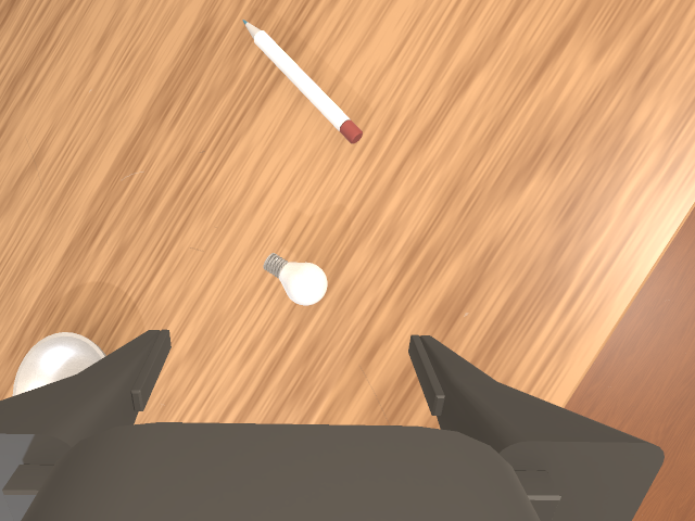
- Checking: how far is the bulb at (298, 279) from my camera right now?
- 278mm.
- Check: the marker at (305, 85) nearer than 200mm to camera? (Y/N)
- N.
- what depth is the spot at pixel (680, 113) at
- 281mm.
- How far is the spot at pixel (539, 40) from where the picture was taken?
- 300mm.
